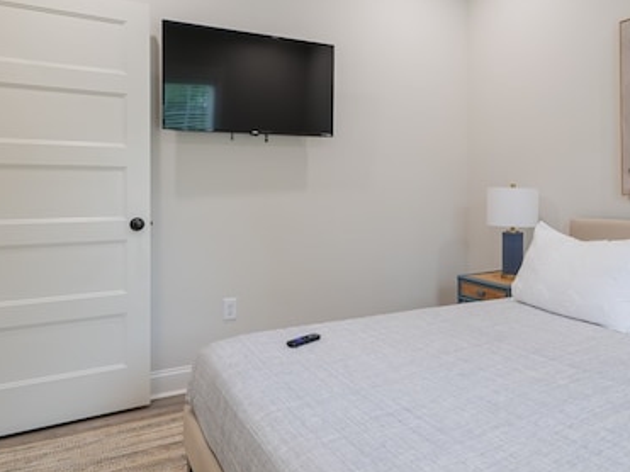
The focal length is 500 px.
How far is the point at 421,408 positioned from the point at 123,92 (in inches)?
86.6

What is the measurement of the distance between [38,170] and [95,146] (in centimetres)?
27

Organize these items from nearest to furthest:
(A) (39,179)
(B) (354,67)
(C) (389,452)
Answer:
1. (C) (389,452)
2. (A) (39,179)
3. (B) (354,67)

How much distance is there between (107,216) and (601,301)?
7.77 ft

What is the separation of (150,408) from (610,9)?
330cm

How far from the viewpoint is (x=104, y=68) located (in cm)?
265

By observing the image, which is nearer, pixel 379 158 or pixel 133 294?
pixel 133 294

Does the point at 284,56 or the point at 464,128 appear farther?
the point at 464,128

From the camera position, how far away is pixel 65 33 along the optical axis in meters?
2.57

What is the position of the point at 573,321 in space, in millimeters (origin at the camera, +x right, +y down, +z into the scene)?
(1092, 361, 2037)

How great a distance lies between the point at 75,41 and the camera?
8.49ft

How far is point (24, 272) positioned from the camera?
8.65 feet

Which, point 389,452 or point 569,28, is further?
point 569,28

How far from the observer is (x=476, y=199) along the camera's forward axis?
365 centimetres

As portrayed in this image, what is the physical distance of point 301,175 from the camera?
128 inches

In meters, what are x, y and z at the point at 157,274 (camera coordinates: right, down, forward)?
(-0.85, 0.20, 2.97)

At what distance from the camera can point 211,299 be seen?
3.10 m

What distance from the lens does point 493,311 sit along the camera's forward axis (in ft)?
7.32

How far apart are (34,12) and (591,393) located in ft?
9.25

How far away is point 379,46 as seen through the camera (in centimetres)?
336

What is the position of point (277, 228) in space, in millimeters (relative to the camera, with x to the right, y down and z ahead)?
(-213, -59, 3217)

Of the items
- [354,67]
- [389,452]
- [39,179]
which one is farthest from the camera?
[354,67]

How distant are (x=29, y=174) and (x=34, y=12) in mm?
767
